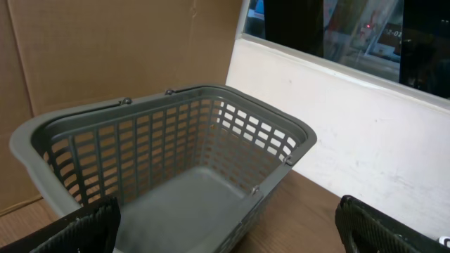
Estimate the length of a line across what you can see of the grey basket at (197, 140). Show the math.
True size ≈ 32.5 cm
Edge pixels: (29, 172), (291, 167)
Size in the image = √((291 − 29)² + (172 − 167)²) = 262 px
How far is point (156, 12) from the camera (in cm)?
52.8
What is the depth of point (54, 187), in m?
0.227
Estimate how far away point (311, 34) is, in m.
0.691
